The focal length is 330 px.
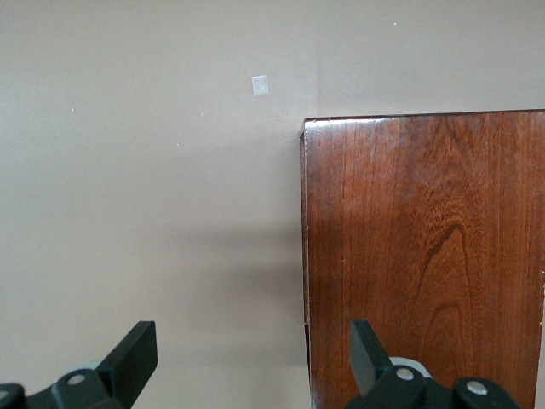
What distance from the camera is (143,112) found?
541mm

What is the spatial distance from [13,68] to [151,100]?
0.23 metres

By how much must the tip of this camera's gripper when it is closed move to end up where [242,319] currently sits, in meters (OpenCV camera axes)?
(-0.049, 0.139, 0.428)

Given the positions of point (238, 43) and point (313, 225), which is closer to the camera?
point (313, 225)

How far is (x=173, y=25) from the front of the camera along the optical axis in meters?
0.52

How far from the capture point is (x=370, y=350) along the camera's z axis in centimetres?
12.3

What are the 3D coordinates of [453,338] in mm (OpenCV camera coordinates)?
(200, 146, 367)

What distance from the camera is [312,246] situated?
35.4 centimetres

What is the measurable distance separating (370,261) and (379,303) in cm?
5.0

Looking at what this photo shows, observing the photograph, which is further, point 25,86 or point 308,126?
point 25,86

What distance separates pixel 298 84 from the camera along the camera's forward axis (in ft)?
1.73

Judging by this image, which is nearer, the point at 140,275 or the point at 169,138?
the point at 169,138

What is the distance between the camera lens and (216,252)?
0.57m

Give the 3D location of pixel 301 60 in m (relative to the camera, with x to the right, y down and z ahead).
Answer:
(0.041, -0.233, 0.521)

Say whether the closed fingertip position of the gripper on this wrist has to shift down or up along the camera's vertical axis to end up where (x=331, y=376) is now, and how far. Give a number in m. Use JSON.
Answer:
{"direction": "down", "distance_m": 0.131}

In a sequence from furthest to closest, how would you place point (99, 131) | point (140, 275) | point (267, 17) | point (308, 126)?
point (140, 275)
point (99, 131)
point (267, 17)
point (308, 126)

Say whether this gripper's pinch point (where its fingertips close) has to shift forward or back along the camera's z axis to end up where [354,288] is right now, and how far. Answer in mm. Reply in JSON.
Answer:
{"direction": "forward", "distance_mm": 195}

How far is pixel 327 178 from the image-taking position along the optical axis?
341 mm

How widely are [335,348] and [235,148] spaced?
33.8cm

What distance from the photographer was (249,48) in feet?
1.71

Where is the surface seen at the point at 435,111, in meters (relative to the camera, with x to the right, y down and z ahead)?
(0.257, -0.156, 0.526)

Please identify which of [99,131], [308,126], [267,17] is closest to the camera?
[308,126]

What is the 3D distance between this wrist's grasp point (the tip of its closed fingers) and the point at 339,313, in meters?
0.22

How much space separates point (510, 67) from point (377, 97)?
8.21 inches

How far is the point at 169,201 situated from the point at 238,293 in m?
0.20

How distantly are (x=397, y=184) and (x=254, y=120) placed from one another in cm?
28.1

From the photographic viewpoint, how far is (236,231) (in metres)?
0.57
